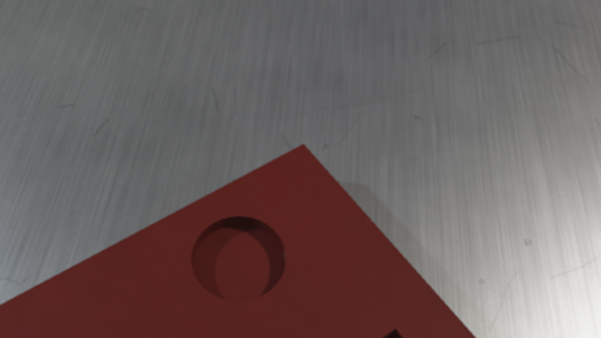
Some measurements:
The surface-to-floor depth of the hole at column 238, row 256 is 6 mm.
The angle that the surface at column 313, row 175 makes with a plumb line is 90°.
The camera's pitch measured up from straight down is 36°.
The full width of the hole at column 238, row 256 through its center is 30 mm.
